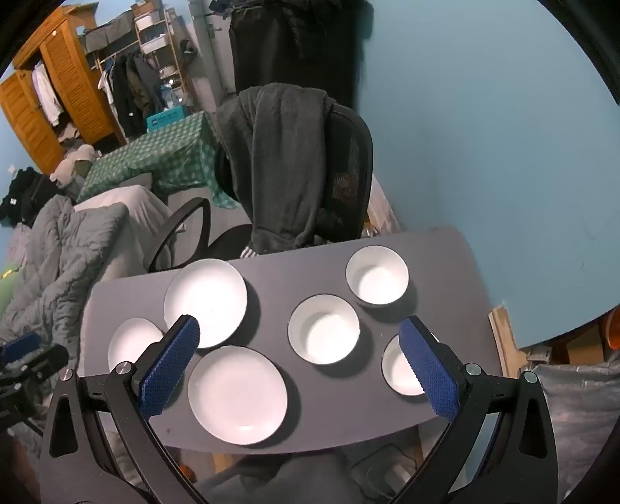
By my estimate, the point at 137,213 is 969 millimeters from the camera.
The depth of the point at 494,356 is 320 millimeters.
The camera is separated from the point at 144,170 by 1264 millimeters.
